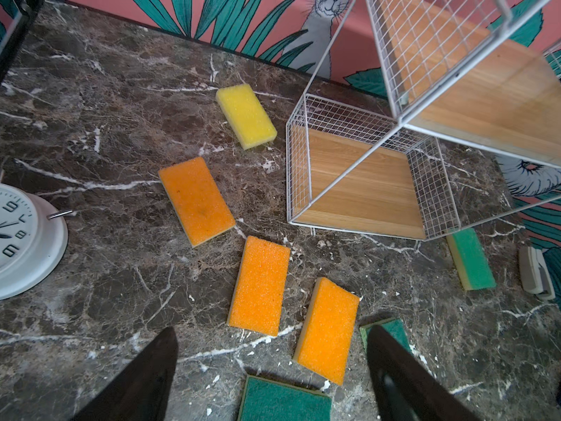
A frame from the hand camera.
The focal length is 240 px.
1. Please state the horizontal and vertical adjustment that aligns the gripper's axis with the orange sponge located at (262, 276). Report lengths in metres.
Left 0.013 m and down 0.151 m
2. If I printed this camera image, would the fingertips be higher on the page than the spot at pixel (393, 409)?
Yes
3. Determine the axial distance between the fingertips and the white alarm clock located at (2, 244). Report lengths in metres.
About 0.134 m
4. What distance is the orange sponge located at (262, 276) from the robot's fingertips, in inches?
About 9.7 in
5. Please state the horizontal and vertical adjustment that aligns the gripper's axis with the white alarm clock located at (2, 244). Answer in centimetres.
Left 27.3 cm and down 5.5 cm
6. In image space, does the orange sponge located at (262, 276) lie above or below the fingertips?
Above
